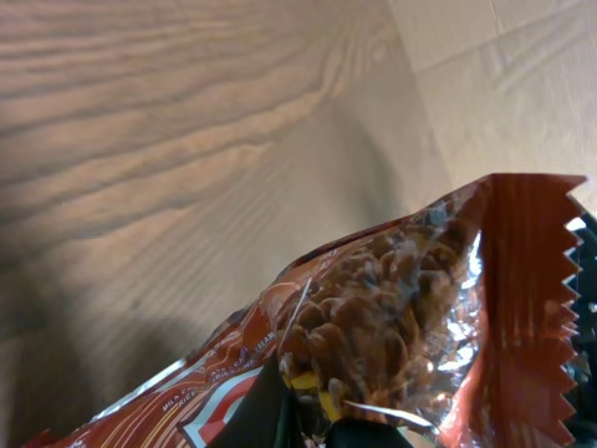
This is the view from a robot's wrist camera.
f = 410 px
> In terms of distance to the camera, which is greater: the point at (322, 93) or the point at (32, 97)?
Between the point at (322, 93) and the point at (32, 97), the greater distance from the camera belongs to the point at (322, 93).
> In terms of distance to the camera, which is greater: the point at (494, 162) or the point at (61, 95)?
Between the point at (494, 162) and the point at (61, 95), the greater distance from the camera belongs to the point at (494, 162).
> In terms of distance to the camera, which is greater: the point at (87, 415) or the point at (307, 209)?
Between the point at (87, 415) and the point at (307, 209), the greater distance from the camera belongs to the point at (307, 209).
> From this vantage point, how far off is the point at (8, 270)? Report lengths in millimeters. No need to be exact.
By my estimate, the point at (8, 270) is 134 millimeters from the camera.
